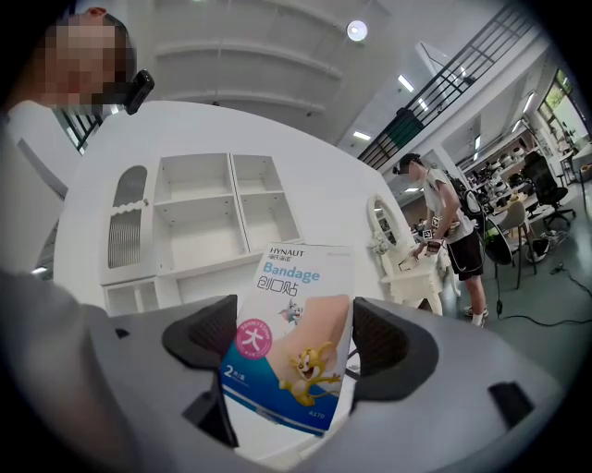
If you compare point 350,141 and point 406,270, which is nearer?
point 406,270

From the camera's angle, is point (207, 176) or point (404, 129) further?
point (404, 129)

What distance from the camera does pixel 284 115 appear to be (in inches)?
160.26

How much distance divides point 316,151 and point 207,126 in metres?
1.208

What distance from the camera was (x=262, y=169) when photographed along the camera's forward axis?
965 millimetres

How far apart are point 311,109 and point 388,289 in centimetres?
578.3

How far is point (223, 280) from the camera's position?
2.389 ft

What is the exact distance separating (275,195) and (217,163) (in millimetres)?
442

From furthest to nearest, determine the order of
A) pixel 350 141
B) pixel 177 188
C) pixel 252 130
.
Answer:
pixel 350 141 → pixel 252 130 → pixel 177 188

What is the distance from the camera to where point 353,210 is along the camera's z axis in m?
1.358

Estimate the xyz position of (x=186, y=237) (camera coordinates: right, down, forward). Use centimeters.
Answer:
(-64.5, 3.5, 70.0)

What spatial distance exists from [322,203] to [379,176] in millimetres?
1471

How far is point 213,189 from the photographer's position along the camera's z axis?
86.7 centimetres

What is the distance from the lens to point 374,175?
1893 mm

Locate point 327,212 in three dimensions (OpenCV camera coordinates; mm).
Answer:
(278, -175, 1201)

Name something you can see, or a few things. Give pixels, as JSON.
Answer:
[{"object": "box", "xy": [296, 315]}]

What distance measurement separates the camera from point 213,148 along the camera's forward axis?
975 millimetres

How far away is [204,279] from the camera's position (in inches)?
27.01
